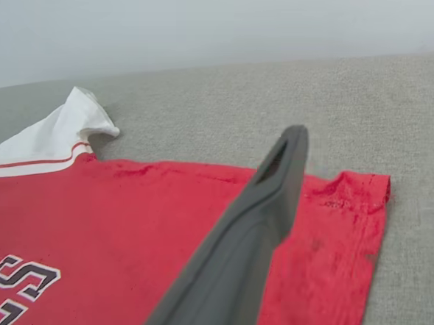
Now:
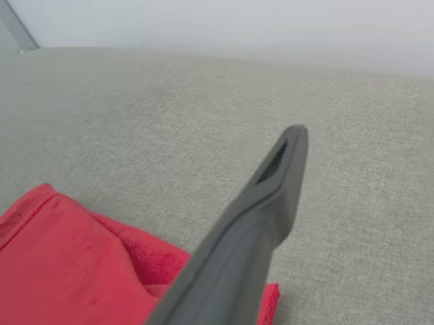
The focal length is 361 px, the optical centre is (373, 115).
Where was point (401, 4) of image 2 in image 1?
out of view
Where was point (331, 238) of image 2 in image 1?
hidden
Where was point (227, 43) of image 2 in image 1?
[161, 60]
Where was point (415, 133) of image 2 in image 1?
[340, 104]
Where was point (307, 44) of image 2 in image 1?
[241, 47]
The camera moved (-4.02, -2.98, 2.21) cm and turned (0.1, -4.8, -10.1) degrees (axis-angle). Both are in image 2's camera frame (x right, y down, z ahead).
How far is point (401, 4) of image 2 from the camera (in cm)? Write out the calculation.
Match in image 1: out of view, so can't triangulate
Depth ≈ 54.7 cm
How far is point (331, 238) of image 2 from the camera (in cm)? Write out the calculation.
Match in image 1: hidden, so can't triangulate
Depth ≈ 25.4 cm
